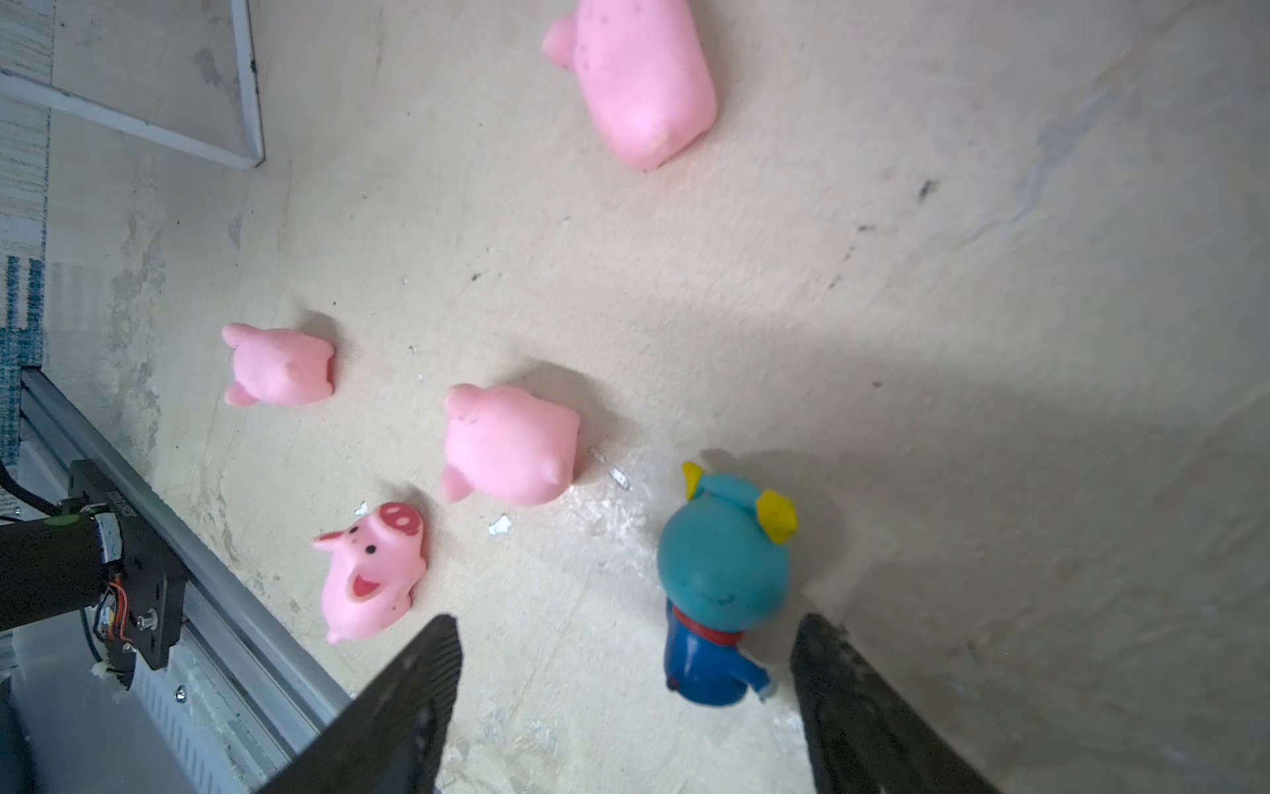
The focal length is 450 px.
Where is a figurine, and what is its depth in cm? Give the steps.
Position in the image: (721, 547)
Opposite edges: (659, 577), (785, 596)
Span in the image = sqrt((785 - 659)^2 + (596 - 577)^2) = 127 px
Actual span ≈ 2.7 cm
Distance from the camera = focal length * actual span / span in the image = 450 * 2.7 / 127 = 9.6 cm
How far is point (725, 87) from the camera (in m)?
0.115
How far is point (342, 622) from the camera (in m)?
0.158
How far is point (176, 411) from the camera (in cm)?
28.5
